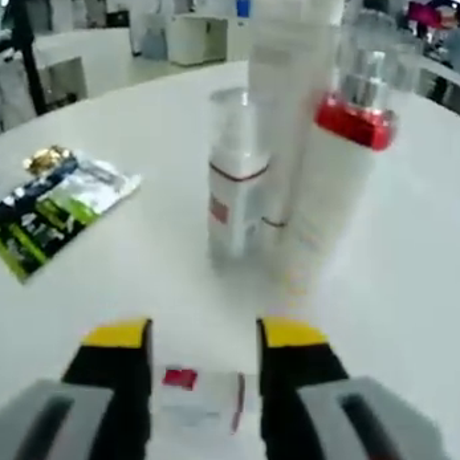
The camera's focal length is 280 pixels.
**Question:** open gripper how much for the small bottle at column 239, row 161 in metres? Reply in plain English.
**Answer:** The real-world width of the small bottle at column 239, row 161 is close to 0.030 meters.

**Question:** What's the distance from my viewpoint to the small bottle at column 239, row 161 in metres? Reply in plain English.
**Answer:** The camera depth at the small bottle at column 239, row 161 is 0.143 meters.

